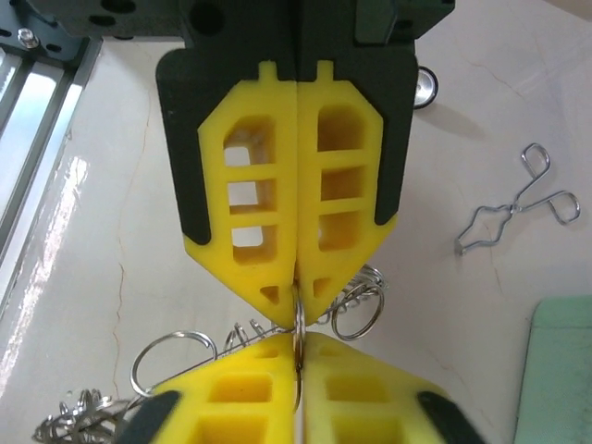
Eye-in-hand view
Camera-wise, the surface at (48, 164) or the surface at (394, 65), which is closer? surface at (394, 65)
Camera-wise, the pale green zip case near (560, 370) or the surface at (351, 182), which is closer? surface at (351, 182)
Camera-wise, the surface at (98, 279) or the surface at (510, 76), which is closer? surface at (98, 279)
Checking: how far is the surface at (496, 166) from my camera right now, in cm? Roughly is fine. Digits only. 42
